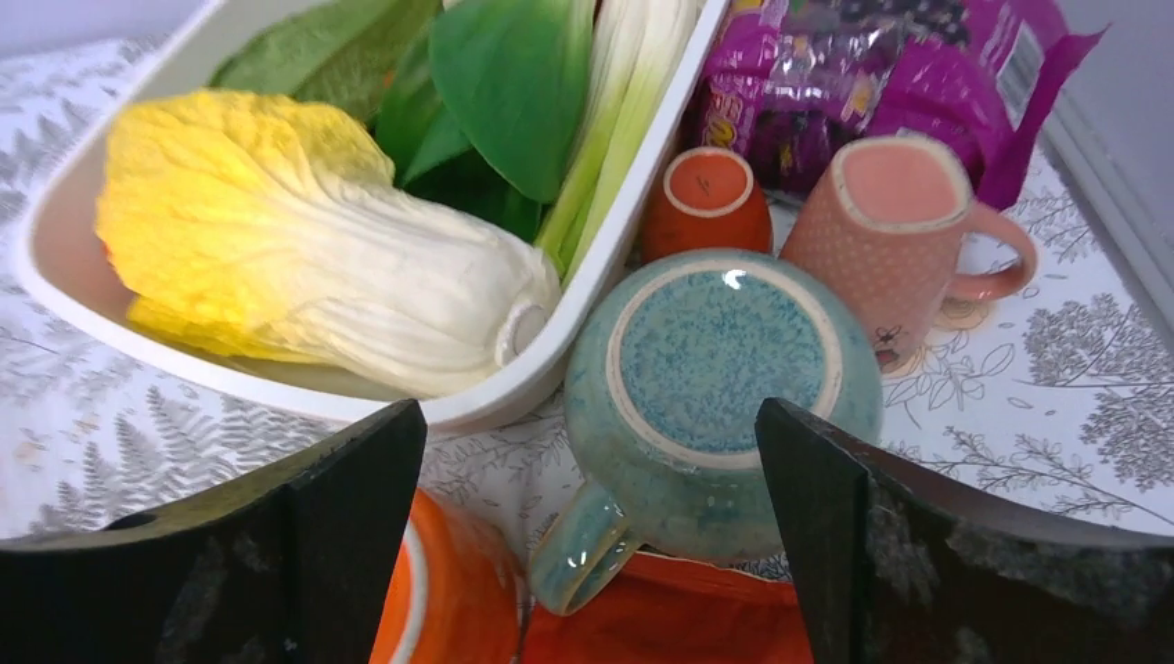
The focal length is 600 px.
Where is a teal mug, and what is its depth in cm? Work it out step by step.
Position in the image: (719, 332)
Opposite edges: (571, 449), (875, 362)
Size in pixels = √((875 - 571)² + (449 - 362)²) = 316 px
Physical size ≈ 9.8 cm
Distance = focal length · physical size / size in pixels = 600 · 9.8 / 316 = 18.6 cm
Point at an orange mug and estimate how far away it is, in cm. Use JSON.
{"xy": [706, 206], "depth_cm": 25.0}
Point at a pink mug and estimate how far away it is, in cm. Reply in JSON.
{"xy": [890, 210], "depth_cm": 20.0}
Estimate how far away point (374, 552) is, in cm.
11.6
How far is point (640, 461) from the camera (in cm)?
17.5
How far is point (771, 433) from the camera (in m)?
0.140
